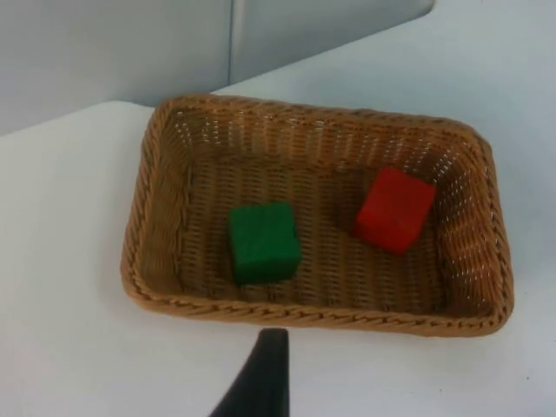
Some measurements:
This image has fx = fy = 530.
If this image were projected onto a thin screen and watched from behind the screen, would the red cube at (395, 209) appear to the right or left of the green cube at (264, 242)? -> left
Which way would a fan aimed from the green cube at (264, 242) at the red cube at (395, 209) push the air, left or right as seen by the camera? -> right
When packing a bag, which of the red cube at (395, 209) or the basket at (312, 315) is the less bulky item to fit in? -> the red cube
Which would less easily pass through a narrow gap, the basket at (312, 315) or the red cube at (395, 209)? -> the basket
